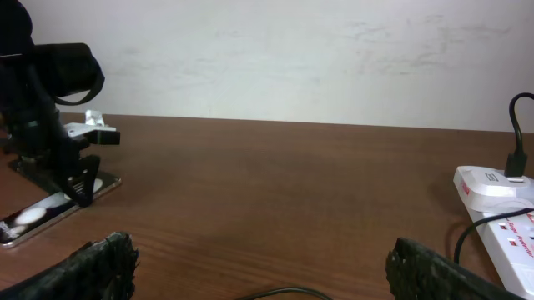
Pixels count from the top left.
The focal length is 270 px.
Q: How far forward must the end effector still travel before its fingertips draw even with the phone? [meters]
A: 0.219 meters.
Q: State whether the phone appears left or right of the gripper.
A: Left.
